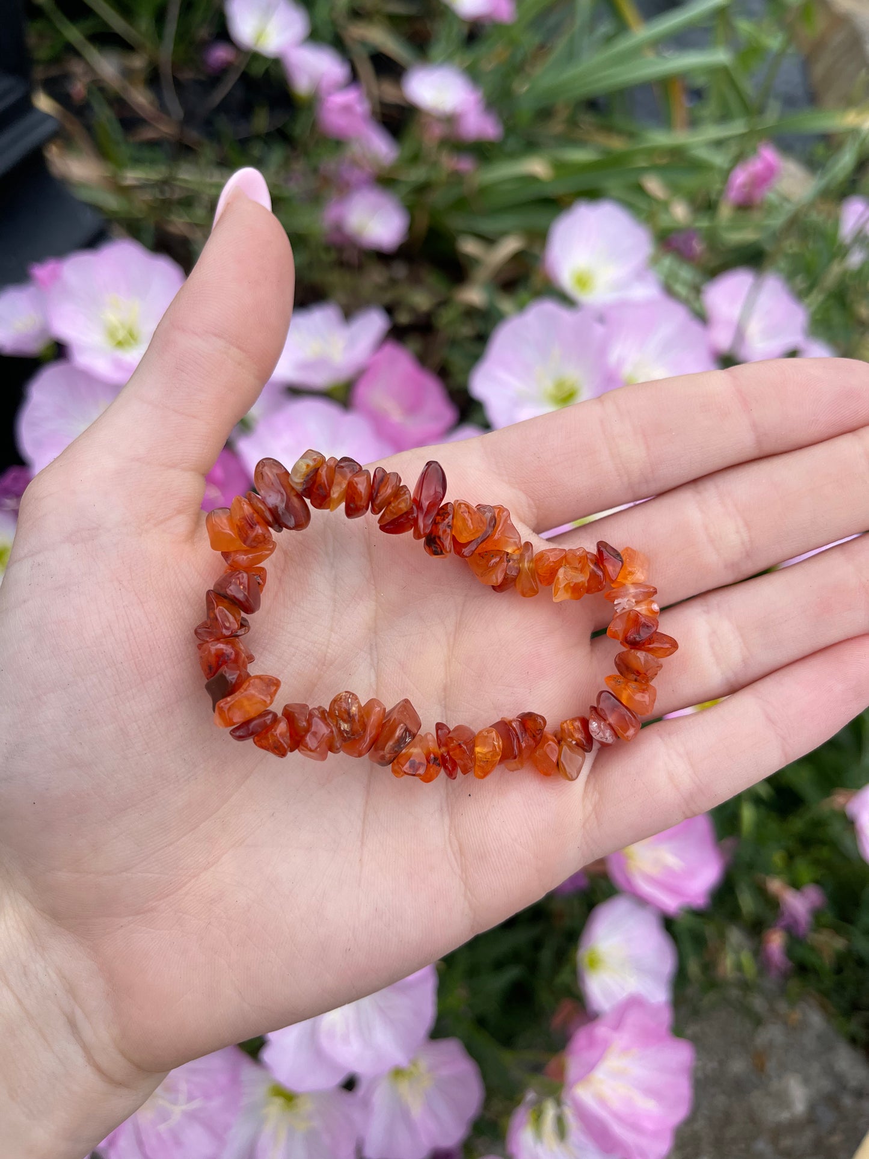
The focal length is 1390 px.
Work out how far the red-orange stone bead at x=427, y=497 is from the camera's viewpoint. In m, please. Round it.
Roughly 0.25 m from the viewpoint.
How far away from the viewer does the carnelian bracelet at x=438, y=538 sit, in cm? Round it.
Roughly 25 cm from the viewpoint.
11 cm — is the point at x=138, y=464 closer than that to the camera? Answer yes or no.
no
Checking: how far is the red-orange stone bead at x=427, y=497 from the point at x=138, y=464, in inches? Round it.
About 2 in, straight-line.
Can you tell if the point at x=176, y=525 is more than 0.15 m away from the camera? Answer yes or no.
yes
